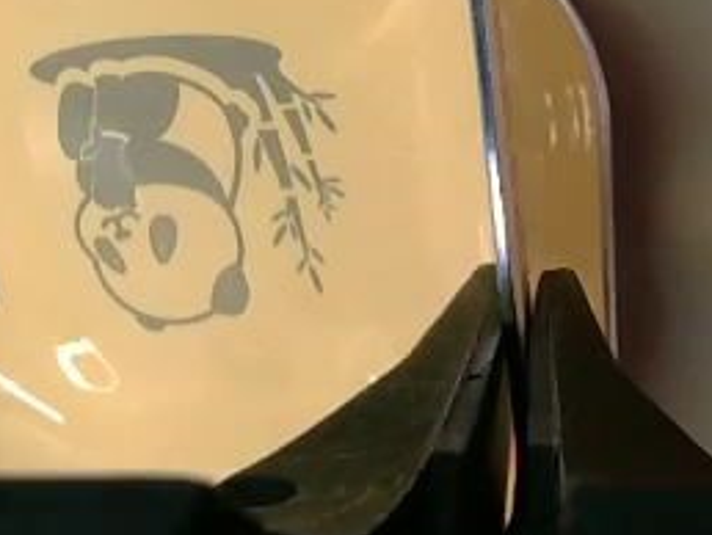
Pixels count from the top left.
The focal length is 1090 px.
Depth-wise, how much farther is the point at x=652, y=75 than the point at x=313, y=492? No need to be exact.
roughly 11 cm
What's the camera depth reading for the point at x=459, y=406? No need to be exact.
roughly 10 cm
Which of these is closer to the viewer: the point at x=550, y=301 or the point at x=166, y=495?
the point at x=166, y=495
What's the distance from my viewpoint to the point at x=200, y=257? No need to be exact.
roughly 19 cm
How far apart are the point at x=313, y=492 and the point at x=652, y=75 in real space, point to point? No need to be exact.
roughly 13 cm
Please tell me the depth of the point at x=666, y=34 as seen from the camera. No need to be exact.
roughly 18 cm
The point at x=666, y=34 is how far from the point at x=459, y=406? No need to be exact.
roughly 11 cm
